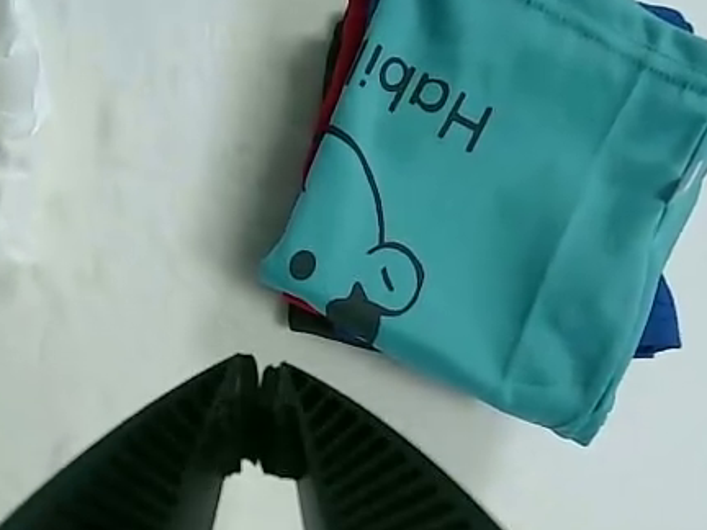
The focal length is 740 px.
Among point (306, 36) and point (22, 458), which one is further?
point (306, 36)

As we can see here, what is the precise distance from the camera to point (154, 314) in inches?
12.08

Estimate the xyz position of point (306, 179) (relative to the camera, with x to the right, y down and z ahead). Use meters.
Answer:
(-0.018, -0.033, 0.286)

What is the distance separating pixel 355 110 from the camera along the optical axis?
284mm

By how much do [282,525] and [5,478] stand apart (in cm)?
11.2

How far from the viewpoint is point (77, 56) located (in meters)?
0.317

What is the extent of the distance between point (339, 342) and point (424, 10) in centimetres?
14.2

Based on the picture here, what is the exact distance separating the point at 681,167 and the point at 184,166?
204mm

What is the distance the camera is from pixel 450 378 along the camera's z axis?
0.950ft

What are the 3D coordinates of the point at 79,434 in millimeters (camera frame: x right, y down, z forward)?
(-110, 68, 290)

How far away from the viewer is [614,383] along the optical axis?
0.289m

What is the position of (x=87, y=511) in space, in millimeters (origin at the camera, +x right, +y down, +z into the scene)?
(-34, 31, 91)

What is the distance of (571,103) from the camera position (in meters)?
0.296

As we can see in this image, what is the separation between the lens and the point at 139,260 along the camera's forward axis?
309 millimetres

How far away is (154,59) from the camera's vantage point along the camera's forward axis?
327 mm

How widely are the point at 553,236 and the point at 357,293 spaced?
0.263ft

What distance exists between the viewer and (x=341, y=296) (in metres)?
0.279

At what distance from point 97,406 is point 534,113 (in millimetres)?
210

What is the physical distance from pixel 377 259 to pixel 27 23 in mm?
183
